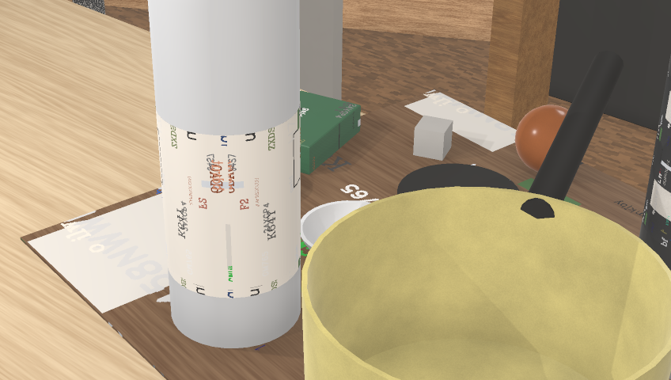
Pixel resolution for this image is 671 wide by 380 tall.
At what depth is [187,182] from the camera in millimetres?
678

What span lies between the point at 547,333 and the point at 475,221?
0.089m

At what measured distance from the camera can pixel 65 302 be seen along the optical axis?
0.779 meters

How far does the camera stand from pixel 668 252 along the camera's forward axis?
2.527 feet

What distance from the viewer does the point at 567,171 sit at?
0.701 m

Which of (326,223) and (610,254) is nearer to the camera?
(610,254)

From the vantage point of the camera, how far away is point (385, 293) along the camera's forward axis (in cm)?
70.4

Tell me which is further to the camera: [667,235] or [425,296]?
[667,235]

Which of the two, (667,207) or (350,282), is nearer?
(350,282)

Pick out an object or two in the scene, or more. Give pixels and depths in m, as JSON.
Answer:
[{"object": "cube", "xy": [433, 138], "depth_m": 0.949}]

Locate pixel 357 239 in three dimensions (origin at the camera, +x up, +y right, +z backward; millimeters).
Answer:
(-29, 13, -669)

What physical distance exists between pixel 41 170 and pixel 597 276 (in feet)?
1.585

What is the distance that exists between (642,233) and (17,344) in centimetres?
43.3

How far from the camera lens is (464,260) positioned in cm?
70.9

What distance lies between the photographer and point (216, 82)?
63.9cm

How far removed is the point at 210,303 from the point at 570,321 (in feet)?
0.741

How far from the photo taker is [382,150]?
0.970 meters

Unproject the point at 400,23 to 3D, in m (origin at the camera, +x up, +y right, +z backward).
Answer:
(0.538, 0.211, -3.659)
